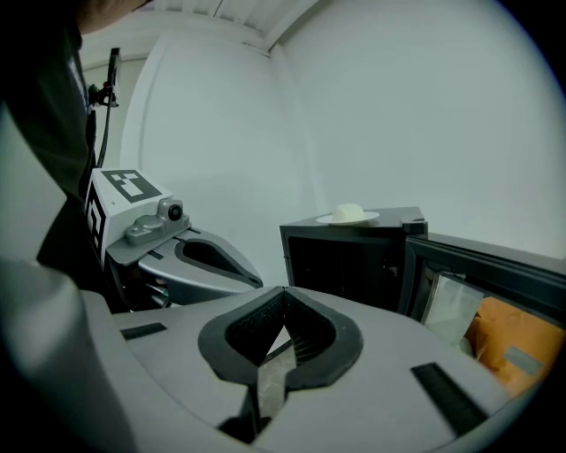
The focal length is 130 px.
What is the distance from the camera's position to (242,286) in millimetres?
95

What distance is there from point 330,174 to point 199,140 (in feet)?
2.579

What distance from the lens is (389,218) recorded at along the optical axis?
261 mm

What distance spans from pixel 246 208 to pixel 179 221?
24.11 inches

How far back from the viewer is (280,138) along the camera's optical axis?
87.4 cm

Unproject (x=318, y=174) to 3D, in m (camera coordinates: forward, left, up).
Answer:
(0.856, -0.238, 0.329)

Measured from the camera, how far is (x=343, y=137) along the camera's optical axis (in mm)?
681

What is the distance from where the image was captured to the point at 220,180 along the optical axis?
643mm

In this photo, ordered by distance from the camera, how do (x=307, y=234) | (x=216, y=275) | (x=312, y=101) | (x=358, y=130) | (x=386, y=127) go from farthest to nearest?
(x=312, y=101), (x=358, y=130), (x=386, y=127), (x=307, y=234), (x=216, y=275)

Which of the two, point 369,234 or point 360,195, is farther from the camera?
point 360,195

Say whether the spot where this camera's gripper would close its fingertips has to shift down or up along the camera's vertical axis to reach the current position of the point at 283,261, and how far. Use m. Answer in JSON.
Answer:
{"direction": "down", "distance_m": 0.197}

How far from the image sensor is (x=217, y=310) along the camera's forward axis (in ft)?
0.210

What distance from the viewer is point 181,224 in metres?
0.128

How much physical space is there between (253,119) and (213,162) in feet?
1.402

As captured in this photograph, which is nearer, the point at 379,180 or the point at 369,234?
the point at 369,234

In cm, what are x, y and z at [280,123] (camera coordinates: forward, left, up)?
(87.9, 2.1, 76.3)

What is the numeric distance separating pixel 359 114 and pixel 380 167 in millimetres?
341

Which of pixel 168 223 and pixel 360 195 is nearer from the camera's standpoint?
pixel 168 223

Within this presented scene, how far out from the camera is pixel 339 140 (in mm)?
705

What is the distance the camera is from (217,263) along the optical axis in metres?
0.137

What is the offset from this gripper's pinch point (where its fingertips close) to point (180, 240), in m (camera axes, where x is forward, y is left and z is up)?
(0.012, 0.099, 0.036)

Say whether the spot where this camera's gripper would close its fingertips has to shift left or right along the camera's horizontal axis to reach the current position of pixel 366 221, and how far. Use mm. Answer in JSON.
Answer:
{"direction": "right", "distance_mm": 196}

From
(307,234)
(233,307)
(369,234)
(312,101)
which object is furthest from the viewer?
(312,101)

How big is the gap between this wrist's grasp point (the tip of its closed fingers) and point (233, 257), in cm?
5.5

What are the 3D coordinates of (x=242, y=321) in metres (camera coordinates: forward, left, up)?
(0.061, 0.022, -0.053)

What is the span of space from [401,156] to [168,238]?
2.821ft

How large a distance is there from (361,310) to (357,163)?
2.650 ft
